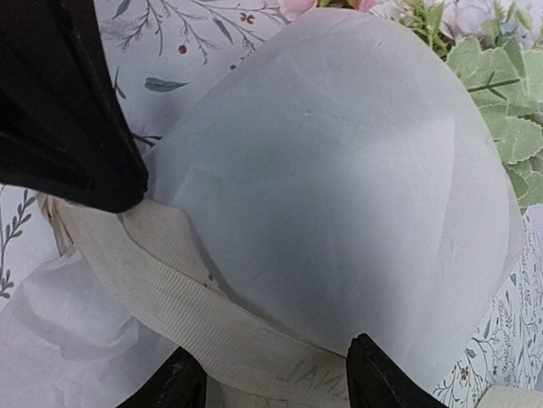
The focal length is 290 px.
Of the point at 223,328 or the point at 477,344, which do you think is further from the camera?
the point at 477,344

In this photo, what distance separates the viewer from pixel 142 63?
0.499 feet

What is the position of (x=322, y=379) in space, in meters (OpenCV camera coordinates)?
(0.018, 0.064, 0.090)

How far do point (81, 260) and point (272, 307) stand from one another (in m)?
0.078

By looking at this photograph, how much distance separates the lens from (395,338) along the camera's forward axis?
96 mm

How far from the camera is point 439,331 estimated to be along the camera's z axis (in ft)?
0.326

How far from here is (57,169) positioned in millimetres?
67

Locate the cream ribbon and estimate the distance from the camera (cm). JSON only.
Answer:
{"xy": [170, 289], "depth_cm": 8.0}

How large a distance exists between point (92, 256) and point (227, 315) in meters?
0.056

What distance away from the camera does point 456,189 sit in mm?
93

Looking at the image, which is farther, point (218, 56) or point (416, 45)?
point (218, 56)

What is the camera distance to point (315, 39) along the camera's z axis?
113 millimetres

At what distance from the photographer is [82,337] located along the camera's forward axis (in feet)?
0.263

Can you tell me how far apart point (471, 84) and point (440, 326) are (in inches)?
4.01

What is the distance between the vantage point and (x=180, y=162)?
0.088 metres

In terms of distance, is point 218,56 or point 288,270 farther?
point 218,56

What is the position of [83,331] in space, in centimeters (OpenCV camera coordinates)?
(-6.8, 4.7, 8.2)

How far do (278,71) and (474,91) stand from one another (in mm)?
82
